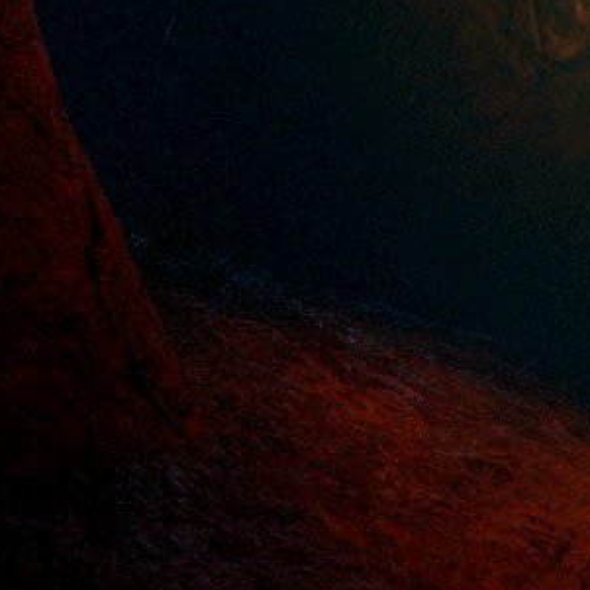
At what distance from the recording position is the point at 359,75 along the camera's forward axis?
7.66 m

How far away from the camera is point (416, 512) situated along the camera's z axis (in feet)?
7.99

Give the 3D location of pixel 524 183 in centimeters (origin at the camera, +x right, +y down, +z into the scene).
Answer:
(280, -133, 781)

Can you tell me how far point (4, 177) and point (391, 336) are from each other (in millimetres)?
4342

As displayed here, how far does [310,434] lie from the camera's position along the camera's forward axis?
8.91ft

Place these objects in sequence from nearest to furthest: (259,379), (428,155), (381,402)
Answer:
(259,379), (381,402), (428,155)

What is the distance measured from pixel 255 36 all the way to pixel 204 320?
4.88m

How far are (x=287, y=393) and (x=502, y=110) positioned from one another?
17.9 feet

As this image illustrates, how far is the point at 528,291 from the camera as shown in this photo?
327 inches

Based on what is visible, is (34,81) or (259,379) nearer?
(34,81)

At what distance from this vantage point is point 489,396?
16.2ft

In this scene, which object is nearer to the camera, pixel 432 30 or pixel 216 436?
pixel 216 436

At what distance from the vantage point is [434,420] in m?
3.67

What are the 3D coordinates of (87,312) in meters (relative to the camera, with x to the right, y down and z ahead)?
(-0.69, 0.07, 2.09)

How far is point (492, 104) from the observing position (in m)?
7.31

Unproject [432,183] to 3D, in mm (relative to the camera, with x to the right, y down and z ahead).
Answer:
(1710, -1349, 7968)

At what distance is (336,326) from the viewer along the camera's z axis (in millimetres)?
5194

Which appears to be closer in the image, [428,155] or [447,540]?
[447,540]

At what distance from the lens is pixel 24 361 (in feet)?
5.84

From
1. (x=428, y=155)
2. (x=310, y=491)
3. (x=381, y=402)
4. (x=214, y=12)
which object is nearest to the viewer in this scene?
(x=310, y=491)

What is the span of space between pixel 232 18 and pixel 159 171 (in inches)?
75.6

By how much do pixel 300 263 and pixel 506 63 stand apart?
10.2ft

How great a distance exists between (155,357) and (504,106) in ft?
20.3
